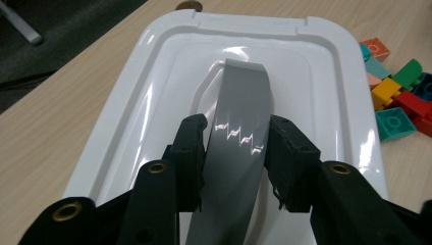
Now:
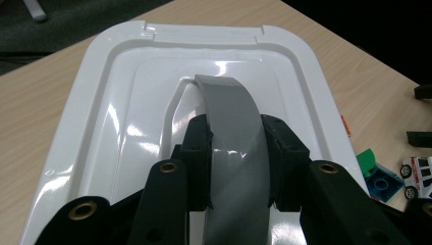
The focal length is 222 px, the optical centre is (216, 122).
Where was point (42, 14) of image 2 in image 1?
[37, 36]
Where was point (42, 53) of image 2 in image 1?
[48, 73]
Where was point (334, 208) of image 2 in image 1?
on the gripper
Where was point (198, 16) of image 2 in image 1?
out of view
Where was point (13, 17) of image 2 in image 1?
[11, 46]
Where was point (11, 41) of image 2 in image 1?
[16, 68]
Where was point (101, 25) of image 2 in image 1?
[95, 33]
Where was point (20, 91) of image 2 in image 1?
[69, 86]
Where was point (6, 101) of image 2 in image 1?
[60, 98]
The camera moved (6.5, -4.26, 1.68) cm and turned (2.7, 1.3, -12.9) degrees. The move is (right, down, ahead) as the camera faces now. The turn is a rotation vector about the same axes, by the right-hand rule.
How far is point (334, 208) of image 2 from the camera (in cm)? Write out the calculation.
Same point in image 1: it moves with the camera, so can't triangulate
Depth ≈ 5.5 cm
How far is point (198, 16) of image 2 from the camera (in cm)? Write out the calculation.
Same point in image 1: out of view, so can't triangulate
Depth ≈ 42.3 cm
